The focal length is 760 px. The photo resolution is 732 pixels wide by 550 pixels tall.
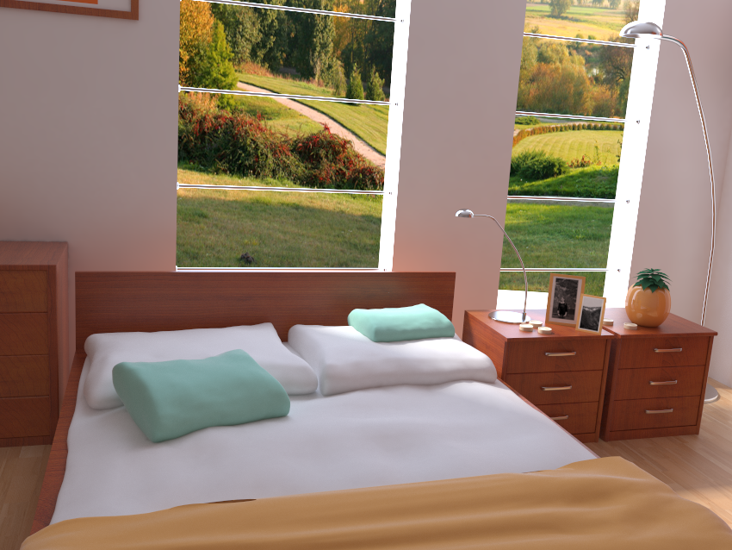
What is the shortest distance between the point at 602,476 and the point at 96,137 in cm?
209

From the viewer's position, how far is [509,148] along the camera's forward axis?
3.29 metres

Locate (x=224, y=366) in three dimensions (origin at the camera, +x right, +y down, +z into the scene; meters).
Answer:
(-0.40, 0.26, 2.20)

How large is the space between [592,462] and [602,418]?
1.04m

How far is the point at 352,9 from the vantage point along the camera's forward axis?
501 cm

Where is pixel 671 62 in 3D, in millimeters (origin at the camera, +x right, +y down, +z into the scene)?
(1387, -964, 3417)

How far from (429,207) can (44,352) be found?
160 centimetres

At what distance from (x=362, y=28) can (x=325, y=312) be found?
9.02 feet

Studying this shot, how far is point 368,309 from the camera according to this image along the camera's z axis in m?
2.82

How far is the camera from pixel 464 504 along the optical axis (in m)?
1.69

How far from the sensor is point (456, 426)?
220 cm

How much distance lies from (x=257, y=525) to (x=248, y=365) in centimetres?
73

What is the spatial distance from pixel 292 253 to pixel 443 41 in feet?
8.09

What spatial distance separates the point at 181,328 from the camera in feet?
9.22

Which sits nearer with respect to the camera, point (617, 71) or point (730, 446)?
point (730, 446)

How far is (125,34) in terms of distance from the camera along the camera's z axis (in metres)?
2.77

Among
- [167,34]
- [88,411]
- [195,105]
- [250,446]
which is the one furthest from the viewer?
[195,105]

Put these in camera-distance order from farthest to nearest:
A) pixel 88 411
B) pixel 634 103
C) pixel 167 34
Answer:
pixel 634 103 → pixel 167 34 → pixel 88 411

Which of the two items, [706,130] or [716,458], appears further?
[706,130]

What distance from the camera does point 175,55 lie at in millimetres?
2833

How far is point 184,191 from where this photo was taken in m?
4.97

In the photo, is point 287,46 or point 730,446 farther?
point 287,46

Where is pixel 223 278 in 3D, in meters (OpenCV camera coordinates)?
(-0.52, 0.01, 2.81)
